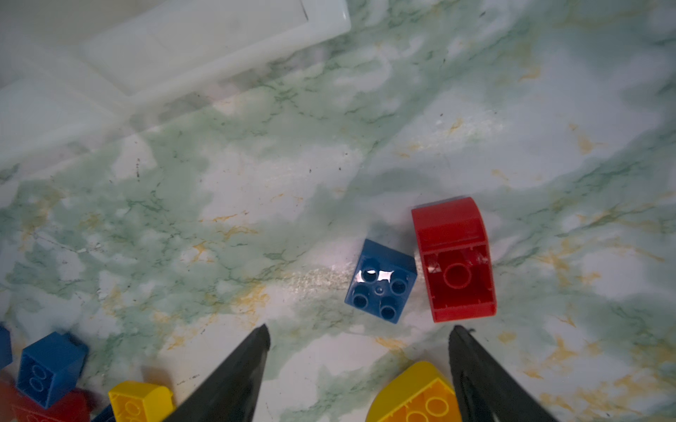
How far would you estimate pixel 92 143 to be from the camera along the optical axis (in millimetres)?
158

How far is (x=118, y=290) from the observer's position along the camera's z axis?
18.6 cm

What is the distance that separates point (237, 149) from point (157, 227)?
0.281 feet

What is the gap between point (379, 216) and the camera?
0.460 feet

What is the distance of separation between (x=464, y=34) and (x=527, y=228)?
3.90 inches

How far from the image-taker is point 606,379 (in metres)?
0.14

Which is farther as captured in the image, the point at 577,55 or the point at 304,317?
the point at 304,317

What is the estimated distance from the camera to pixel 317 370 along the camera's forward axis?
6.87 inches

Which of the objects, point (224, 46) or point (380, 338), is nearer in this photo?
point (224, 46)

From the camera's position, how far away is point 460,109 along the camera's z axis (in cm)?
12.1

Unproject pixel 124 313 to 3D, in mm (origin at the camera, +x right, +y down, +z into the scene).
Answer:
(-187, 82, 191)

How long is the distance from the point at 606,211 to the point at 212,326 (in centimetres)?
25.9

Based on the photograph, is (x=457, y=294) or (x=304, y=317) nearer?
(x=457, y=294)

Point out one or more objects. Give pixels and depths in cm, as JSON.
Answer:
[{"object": "blue brick", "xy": [379, 280], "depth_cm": 13.0}]

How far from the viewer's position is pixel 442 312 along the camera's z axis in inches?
4.96

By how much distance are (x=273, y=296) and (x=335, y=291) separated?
45mm

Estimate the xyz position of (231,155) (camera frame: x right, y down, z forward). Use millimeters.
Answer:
(-76, -28, 145)

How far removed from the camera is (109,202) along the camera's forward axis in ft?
0.55
